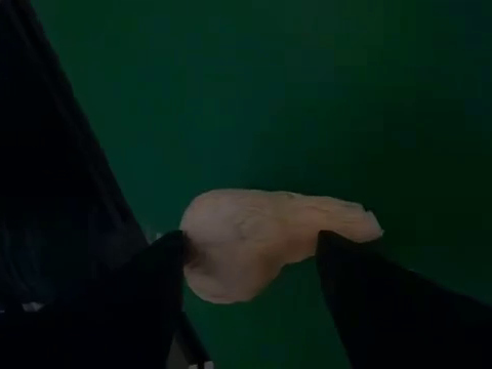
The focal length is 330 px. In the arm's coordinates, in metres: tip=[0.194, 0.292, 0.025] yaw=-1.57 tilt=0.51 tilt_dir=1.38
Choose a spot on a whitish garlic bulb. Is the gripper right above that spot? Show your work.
Whitish garlic bulb: at (252, 229)
Spot straight below the gripper: (254, 243)
Error right in the picture ≈ -0.001 m
Error up in the picture ≈ 0.005 m
Picture right, in the arm's axes = (cos(yaw), sin(yaw)) = (cos(-1.57), sin(-1.57)) = (0.001, -1.000)
Picture up, in the arm's axes = (-sin(yaw), cos(yaw)) = (1.000, 0.001)
Move = error right * picture right + error up * picture up = -0.001 * (0.001, -1.000) + 0.005 * (1.000, 0.001) = (0.005, 0.001) m
Goal = tip + move = (0.194, 0.292) + (0.005, 0.001) = (0.199, 0.293) m
Length of the move = sqrt(0.005^2 + 0.001^2) = 0.005 m
Lined up (within 0.02 m)? 0.005 < 0.02, so yes
